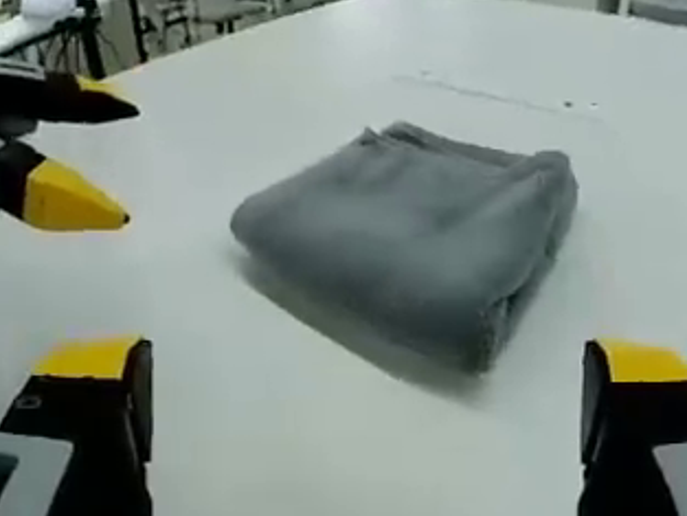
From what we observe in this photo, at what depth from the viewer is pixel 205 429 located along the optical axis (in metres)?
0.224

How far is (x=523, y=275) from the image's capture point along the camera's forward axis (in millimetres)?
236

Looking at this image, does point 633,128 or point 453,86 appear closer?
point 633,128

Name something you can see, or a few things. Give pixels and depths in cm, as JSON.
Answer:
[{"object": "towel", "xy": [413, 231], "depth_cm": 27.1}]

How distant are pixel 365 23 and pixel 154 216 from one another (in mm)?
646

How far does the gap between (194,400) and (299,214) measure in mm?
136

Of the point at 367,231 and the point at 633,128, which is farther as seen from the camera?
the point at 633,128

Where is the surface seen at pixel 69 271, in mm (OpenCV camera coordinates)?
(-213, 22, 321)

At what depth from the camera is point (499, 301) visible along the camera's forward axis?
22.6 cm

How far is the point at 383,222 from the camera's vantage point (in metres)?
0.283

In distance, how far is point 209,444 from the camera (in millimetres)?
217

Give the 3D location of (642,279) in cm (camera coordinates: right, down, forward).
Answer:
(19.4, 2.6, 26.3)

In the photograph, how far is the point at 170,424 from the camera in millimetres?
226

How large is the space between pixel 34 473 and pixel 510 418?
0.677 ft

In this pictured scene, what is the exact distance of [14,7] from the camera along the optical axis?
2012mm

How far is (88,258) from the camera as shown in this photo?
1.092 ft

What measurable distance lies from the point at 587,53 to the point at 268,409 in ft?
2.207

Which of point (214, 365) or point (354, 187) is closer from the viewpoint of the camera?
point (214, 365)
